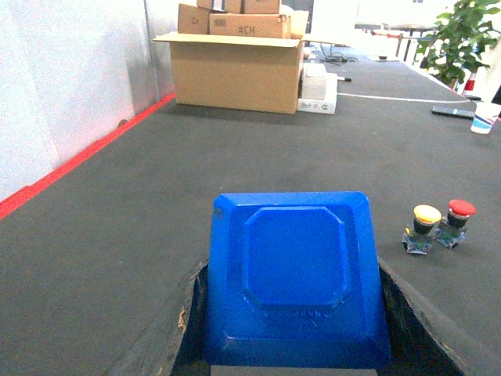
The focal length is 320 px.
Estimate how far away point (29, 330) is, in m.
0.40
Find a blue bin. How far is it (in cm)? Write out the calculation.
Pixel: (294, 301)
Endpoints: (208, 280), (380, 280)
Span in pixels = 380 - 208 = 172 px
Actual span ~ 4.3 cm
Depth = focal length * actual span / span in pixels = 320 * 4.3 / 172 = 8.0 cm
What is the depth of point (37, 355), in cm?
37.5
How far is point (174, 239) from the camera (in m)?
0.56
